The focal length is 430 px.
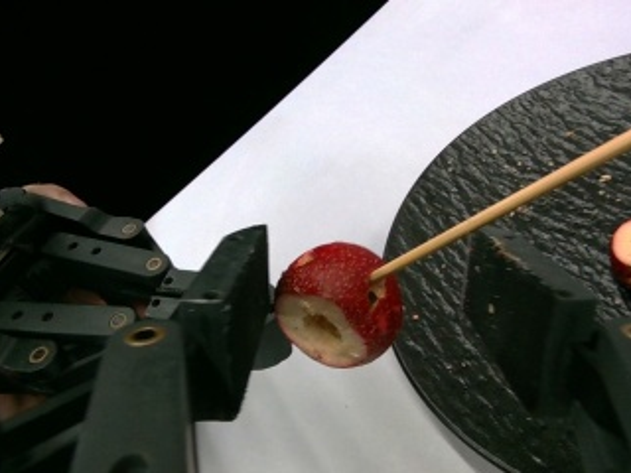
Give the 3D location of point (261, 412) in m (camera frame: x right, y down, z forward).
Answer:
(-0.029, 0.095, 0.231)

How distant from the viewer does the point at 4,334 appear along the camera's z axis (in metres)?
0.134

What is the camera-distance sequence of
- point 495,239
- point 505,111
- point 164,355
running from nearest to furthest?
point 164,355 < point 495,239 < point 505,111

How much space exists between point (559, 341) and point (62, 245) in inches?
6.06

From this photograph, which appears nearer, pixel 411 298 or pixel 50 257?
pixel 50 257

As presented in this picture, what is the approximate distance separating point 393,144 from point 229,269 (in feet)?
0.851

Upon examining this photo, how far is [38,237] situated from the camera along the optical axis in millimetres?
156

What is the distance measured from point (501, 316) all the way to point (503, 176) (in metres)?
0.154

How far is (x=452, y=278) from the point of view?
0.195 metres

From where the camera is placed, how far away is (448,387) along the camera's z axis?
160mm

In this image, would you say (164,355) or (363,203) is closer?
(164,355)

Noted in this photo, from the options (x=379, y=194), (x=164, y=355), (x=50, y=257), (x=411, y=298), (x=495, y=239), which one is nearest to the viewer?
(x=164, y=355)

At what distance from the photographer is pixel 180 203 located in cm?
48.4

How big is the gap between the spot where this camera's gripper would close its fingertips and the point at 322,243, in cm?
18.1

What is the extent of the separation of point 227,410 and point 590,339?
0.062 meters

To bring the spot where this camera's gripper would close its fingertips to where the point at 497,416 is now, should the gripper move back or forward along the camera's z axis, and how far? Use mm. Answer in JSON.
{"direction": "forward", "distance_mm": 32}

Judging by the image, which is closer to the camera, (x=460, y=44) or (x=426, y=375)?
(x=426, y=375)

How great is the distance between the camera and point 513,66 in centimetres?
29.4

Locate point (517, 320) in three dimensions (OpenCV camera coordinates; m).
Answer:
(0.037, 0.015, 0.077)

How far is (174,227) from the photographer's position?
449 millimetres

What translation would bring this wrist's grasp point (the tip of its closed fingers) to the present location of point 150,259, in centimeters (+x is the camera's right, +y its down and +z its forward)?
(-6.9, 0.1, 3.4)

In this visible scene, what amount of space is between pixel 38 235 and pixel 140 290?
44mm

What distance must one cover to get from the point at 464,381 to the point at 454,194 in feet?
0.336

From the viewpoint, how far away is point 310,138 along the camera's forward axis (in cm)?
40.3

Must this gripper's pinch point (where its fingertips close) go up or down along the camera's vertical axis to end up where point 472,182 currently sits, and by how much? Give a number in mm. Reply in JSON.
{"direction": "up", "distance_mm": 35}

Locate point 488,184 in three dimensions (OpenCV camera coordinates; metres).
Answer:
(0.090, -0.027, 0.218)

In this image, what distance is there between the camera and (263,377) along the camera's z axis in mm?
246
